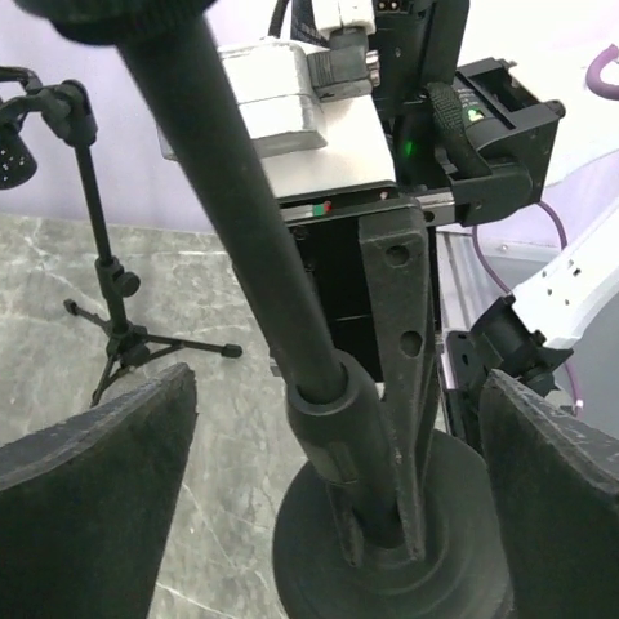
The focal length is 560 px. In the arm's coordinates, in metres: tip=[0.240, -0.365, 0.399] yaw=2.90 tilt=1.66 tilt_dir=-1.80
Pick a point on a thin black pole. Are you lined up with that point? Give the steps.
Thin black pole: at (174, 65)
Spot straight below the gripper: (306, 531)
Error right in the image ≈ -0.033 m
Error up in the image ≈ -0.013 m (measured parallel to the ground, though from here the point appears above the landing spot)
Image right, in the arm's axes = (cos(yaw), sin(yaw)) = (cos(2.90), sin(2.90)) = (-0.971, 0.239)
Image up, in the arm's axes = (-sin(yaw), cos(yaw)) = (-0.239, -0.971)
Move = error right × image right + error up × image up = -0.033 × (-0.971, 0.239) + (-0.013) × (-0.239, -0.971) = (0.035, 0.005) m
New position = tip + move = (0.240, -0.365) + (0.035, 0.005) = (0.275, -0.360) m
Distance to move = √(0.035² + 0.005²) = 0.035 m
Lined up (within 0.02 m)? 0.035 ≥ 0.02, so no
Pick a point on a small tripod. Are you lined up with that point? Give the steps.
Small tripod: at (63, 99)
Spot straight below the gripper: (306, 531)
Error right in the image ≈ -0.173 m
Error up in the image ≈ 0.243 m
Image right, in the arm's axes = (cos(yaw), sin(yaw)) = (cos(2.90), sin(2.90)) = (-0.971, 0.239)
Image up, in the arm's axes = (-sin(yaw), cos(yaw)) = (-0.239, -0.971)
Move = error right × image right + error up × image up = -0.173 × (-0.971, 0.239) + 0.243 × (-0.239, -0.971) = (0.110, -0.277) m
New position = tip + move = (0.240, -0.365) + (0.110, -0.277) = (0.350, -0.642) m
Distance to move = √(0.110² + (-0.277)²) = 0.298 m
Lined up (within 0.02 m)? 0.298 ≥ 0.02, so no
